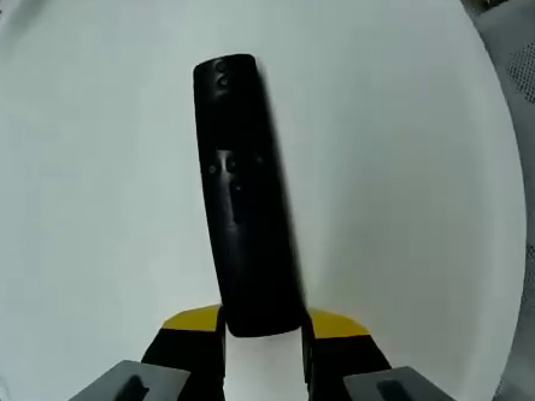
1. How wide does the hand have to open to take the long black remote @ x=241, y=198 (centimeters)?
~3.7 cm
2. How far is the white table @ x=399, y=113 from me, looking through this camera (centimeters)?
~13.9 cm
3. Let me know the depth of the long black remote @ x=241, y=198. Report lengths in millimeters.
~114 mm
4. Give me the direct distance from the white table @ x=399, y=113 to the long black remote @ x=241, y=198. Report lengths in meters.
~0.108 m
